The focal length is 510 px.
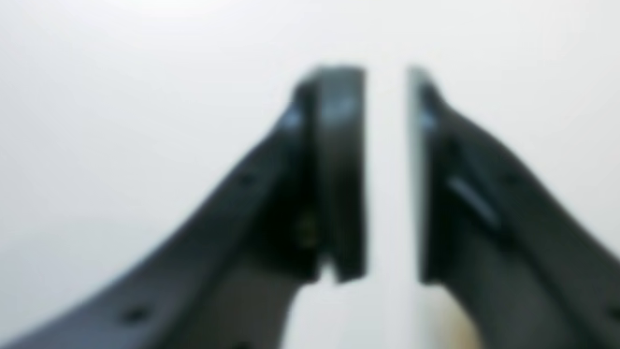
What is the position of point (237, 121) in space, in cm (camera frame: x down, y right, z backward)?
(-1.8, -2.3, -17.2)

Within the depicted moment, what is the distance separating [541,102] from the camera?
173 mm

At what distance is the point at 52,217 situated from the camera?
169 millimetres

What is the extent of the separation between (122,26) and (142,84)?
0.021 m

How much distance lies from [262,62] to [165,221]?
5.9cm

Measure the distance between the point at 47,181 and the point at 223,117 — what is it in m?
0.056

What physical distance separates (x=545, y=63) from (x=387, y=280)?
0.314 feet

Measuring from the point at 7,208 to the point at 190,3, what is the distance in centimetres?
8.4

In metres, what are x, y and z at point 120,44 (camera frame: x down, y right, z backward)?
(-0.042, -0.060, -0.173)

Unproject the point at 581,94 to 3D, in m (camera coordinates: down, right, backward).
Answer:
(-0.029, 0.099, -0.173)

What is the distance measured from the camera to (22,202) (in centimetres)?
17.0

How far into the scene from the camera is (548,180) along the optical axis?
0.561 feet

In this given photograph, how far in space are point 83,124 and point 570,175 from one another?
163mm

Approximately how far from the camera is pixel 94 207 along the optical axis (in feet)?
0.556

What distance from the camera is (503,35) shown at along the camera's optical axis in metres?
0.175

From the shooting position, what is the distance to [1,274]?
168mm

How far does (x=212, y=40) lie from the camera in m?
0.174

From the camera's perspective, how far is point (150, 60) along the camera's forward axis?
0.568 ft
